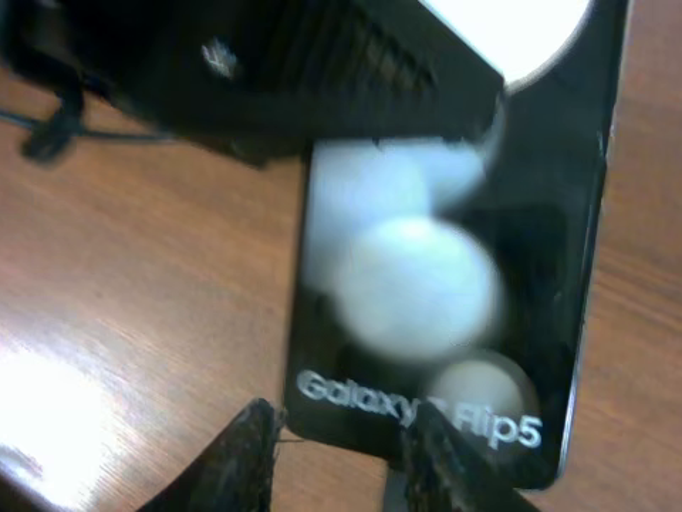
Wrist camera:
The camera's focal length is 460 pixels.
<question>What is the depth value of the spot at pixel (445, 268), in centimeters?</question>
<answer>Approximately 10.9 cm.</answer>
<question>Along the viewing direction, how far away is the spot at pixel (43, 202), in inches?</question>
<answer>I'd say 17.3 in.</answer>
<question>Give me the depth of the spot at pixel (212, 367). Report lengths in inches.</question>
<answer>Approximately 13.7 in.</answer>
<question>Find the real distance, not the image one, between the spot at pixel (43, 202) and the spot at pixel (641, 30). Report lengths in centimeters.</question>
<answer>I get 55.4 cm.</answer>
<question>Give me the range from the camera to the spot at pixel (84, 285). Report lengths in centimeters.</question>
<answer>Roughly 39.8 cm.</answer>
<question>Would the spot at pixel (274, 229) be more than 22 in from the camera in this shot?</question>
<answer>No.</answer>
